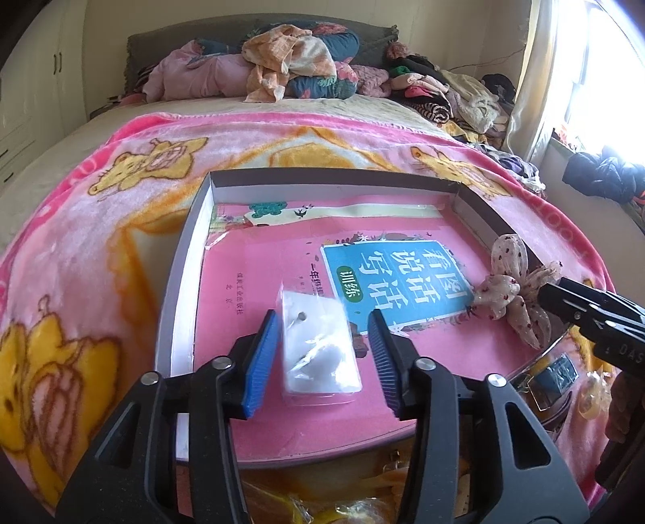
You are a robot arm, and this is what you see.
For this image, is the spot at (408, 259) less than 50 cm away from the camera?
Yes.
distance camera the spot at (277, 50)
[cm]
74.4 cm.
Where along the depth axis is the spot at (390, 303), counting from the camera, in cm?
16.7 cm.
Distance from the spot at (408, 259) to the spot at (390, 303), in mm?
53 mm.
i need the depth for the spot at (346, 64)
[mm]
879 mm.
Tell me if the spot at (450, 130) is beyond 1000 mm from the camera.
Yes.
